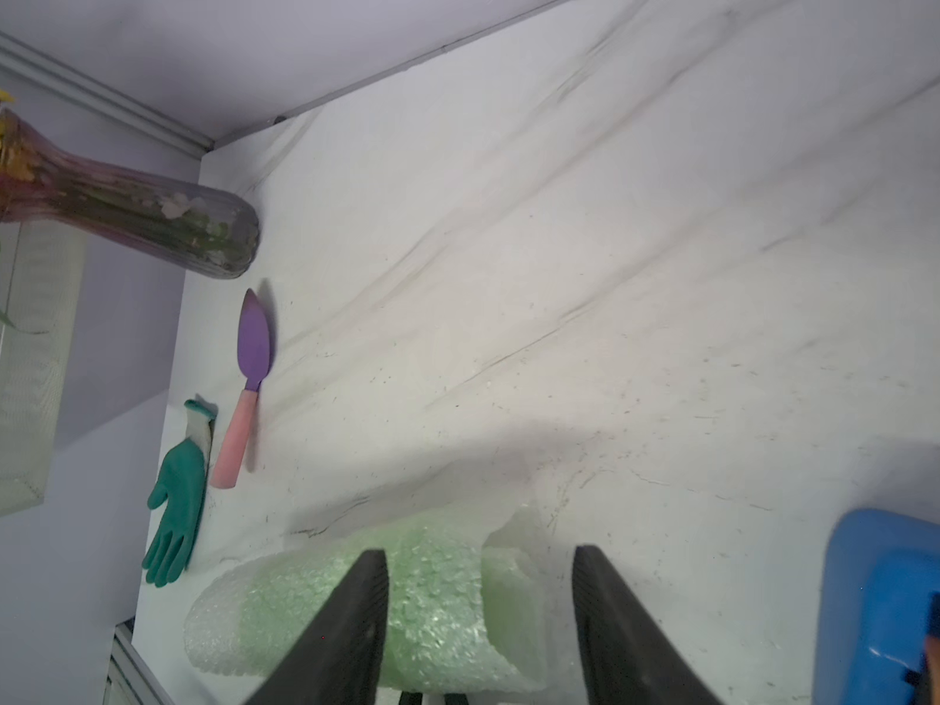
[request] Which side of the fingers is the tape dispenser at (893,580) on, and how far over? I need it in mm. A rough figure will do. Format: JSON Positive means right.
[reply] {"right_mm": 155}
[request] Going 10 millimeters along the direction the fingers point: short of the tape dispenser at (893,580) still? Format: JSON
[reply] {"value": true}
